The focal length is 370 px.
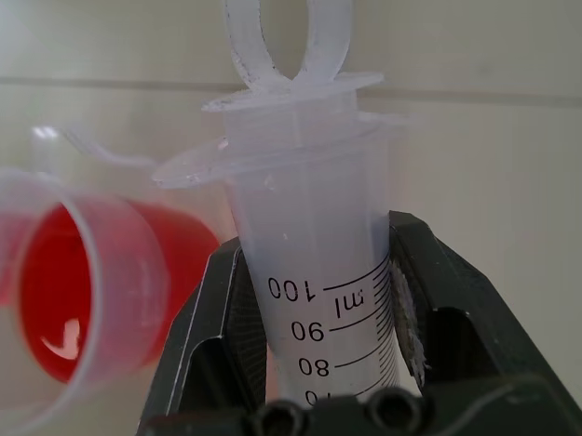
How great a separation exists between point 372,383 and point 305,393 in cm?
1.5

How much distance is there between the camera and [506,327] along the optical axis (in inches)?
2.39

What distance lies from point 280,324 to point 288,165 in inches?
1.38

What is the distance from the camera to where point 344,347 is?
0.079 m

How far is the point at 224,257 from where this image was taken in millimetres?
79

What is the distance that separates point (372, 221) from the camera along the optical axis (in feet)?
0.240

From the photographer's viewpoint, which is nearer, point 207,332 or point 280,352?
point 207,332

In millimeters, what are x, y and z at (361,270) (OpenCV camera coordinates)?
(14, 10, 74)

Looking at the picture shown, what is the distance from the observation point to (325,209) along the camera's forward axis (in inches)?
2.70

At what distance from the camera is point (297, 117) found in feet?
0.221

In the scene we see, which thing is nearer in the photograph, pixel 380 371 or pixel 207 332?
pixel 207 332

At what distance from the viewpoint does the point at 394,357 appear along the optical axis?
0.289 feet

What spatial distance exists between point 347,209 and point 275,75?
0.030 meters

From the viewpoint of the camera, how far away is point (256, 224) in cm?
7.2

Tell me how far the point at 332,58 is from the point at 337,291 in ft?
0.149

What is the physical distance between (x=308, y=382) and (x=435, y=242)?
4.2 centimetres

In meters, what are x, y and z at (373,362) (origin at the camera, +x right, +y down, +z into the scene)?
(0.019, 0.033, 0.083)

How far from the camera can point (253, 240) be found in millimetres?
74

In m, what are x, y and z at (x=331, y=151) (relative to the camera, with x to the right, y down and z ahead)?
(0.007, -0.012, 0.067)
